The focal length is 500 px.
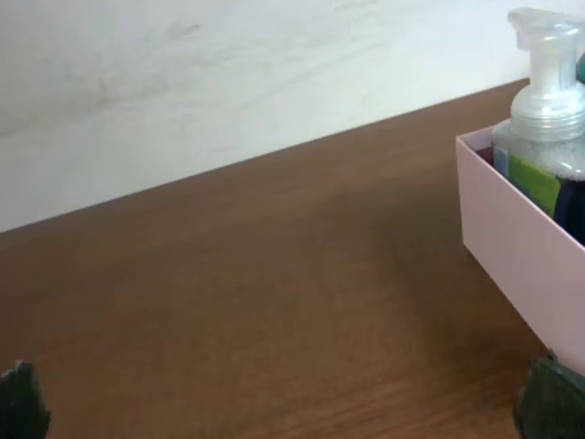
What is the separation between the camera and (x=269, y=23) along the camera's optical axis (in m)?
0.55

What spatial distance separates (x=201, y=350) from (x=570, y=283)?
0.24m

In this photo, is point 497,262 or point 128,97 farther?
point 128,97

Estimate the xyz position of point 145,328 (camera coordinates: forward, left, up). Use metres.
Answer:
(0.397, 0.119, -0.088)

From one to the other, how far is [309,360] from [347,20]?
1.317 ft

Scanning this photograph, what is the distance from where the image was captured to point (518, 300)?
31.2 centimetres

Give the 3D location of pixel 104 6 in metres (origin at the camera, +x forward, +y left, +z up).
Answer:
(0.521, 0.203, 0.229)

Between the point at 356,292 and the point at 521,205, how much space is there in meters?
0.14

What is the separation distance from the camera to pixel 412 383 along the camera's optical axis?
29.4 centimetres

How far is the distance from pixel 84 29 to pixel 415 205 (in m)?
0.40

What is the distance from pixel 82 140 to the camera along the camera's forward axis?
23.26 inches

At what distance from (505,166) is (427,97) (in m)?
0.34

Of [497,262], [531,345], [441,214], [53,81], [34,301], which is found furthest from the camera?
[53,81]

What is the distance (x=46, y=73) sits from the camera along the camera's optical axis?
546 millimetres

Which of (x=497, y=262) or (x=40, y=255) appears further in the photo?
(x=40, y=255)

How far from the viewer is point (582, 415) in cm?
7.7

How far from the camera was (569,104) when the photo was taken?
26.5 cm

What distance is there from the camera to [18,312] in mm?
465

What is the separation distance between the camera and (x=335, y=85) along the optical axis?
600mm

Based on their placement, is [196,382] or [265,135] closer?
[196,382]

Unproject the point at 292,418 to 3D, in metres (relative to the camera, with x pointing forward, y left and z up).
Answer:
(0.293, 0.000, -0.118)

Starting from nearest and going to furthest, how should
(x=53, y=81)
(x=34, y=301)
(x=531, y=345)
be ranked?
(x=531, y=345) < (x=34, y=301) < (x=53, y=81)

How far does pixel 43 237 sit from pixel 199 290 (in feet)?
0.92
